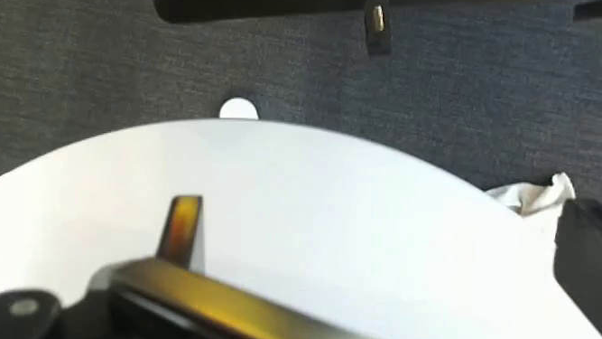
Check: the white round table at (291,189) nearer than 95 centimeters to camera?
Yes.
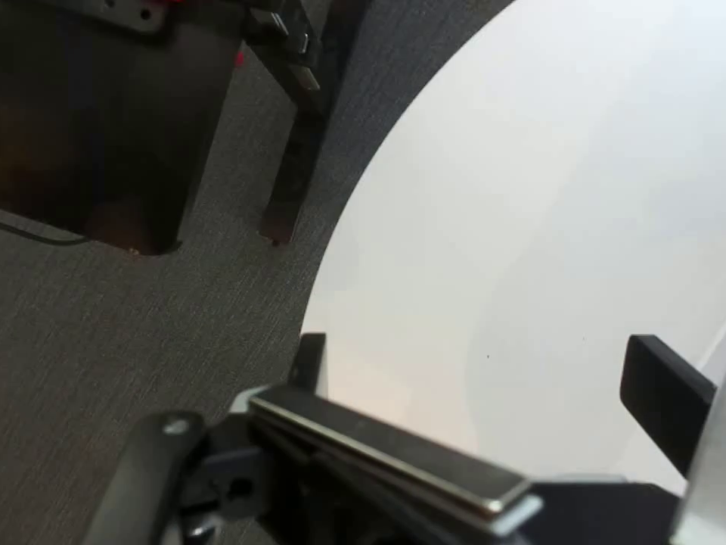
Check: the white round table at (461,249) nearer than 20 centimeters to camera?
No.
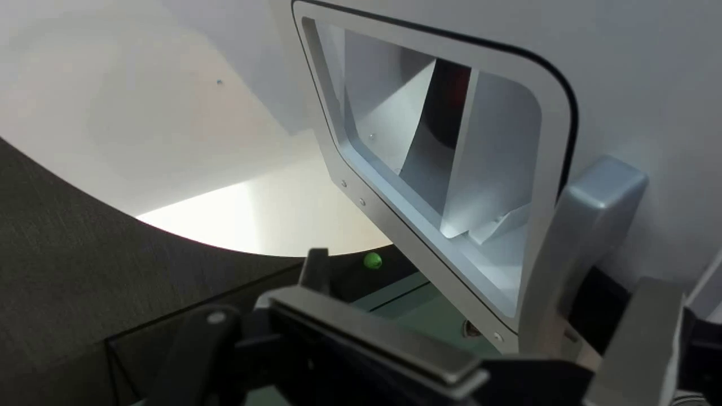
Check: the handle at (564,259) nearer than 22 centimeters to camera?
Yes.
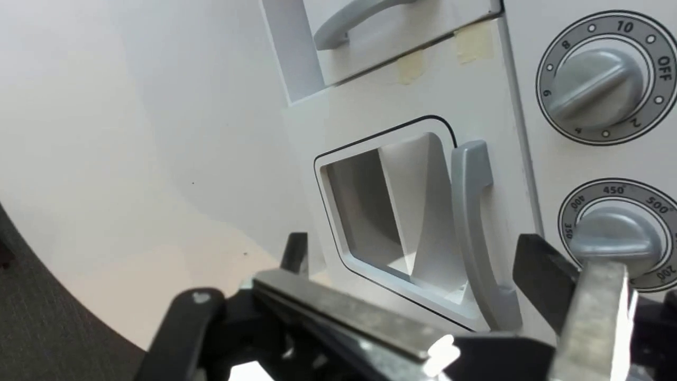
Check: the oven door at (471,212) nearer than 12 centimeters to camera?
No.
